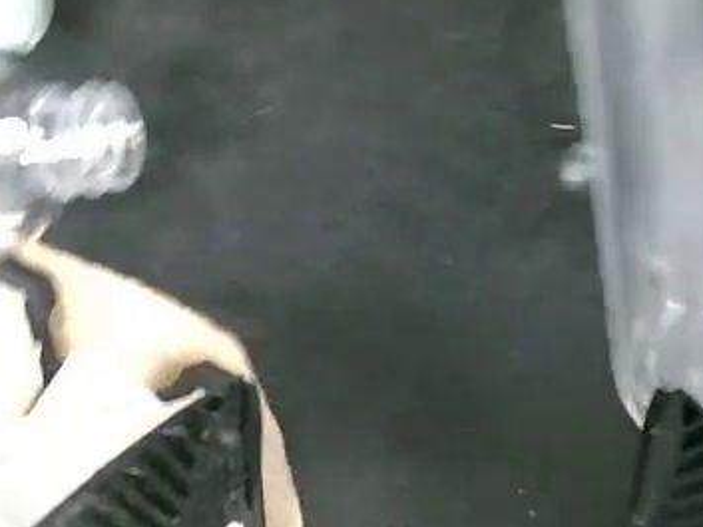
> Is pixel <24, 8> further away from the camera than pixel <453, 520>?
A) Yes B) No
B
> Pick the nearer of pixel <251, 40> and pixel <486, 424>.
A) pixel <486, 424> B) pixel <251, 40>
B
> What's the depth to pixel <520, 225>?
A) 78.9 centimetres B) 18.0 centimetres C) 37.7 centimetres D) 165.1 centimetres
B
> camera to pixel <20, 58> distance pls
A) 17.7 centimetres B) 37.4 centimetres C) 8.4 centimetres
A
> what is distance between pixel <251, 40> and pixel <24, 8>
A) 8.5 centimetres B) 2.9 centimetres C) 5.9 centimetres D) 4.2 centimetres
D
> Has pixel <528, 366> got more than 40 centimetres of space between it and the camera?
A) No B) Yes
A
